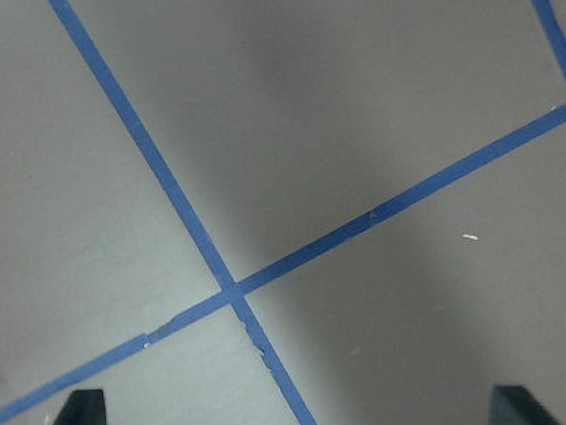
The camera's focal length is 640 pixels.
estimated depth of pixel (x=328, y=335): 411 millimetres
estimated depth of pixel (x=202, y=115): 385 millimetres
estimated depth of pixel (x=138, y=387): 413 millimetres
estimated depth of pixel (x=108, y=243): 396 millimetres
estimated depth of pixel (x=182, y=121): 385 millimetres
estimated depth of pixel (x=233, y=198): 394 millimetres
